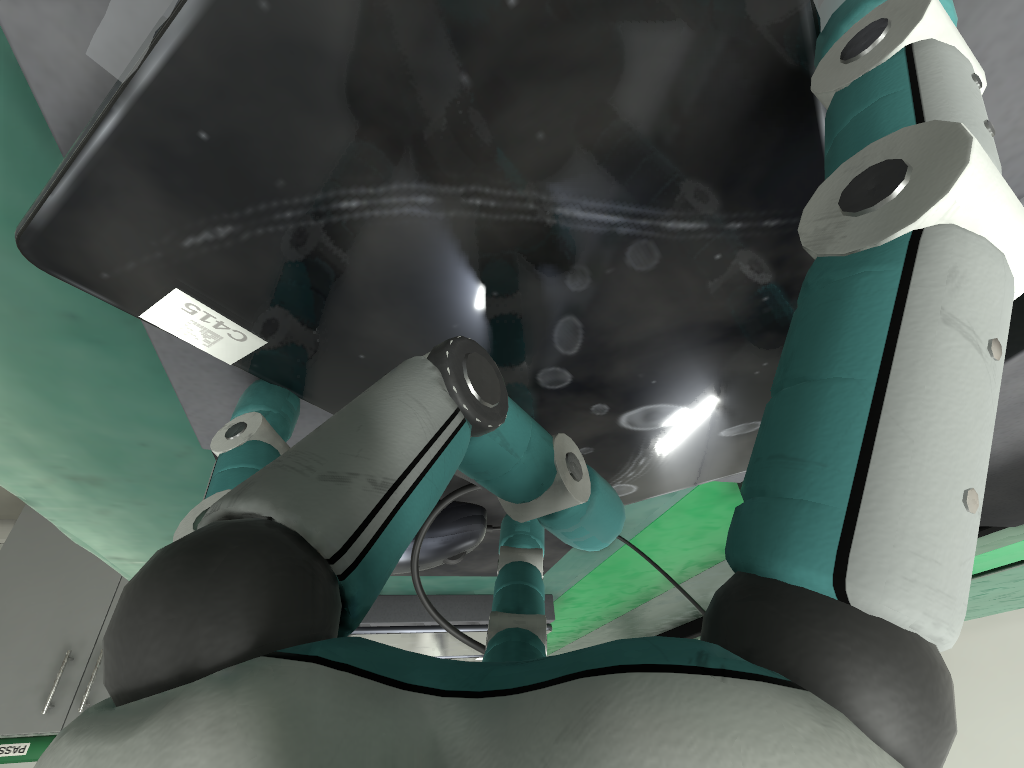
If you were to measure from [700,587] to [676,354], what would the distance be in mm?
518

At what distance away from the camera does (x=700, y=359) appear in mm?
157

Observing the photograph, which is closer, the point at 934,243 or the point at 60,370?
the point at 934,243

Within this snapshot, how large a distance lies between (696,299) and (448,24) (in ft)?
0.29

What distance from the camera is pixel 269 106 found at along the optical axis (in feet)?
0.29

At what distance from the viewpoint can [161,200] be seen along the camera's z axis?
10.4 centimetres

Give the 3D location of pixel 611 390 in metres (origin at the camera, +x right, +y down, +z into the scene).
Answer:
(0.034, 0.002, 0.169)

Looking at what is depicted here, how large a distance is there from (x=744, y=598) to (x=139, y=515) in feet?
1.25

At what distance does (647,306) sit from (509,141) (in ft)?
0.20

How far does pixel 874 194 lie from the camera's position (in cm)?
5.4

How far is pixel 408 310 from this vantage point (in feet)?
0.44

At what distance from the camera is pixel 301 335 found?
0.14m

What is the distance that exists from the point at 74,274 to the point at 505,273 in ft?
0.34

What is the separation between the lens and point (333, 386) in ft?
0.53

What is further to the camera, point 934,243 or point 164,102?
point 164,102

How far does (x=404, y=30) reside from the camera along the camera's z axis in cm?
8.1

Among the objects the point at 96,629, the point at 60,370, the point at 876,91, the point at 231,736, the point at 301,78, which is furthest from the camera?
the point at 96,629

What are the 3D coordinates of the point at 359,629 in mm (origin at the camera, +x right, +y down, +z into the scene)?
(-155, 250, 497)

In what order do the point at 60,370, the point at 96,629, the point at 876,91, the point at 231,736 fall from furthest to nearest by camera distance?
the point at 96,629
the point at 60,370
the point at 876,91
the point at 231,736

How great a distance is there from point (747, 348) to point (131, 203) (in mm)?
165

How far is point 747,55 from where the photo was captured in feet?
0.28

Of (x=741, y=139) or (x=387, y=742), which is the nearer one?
(x=387, y=742)

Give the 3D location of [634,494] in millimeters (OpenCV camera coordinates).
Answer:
(62, 56, 246)
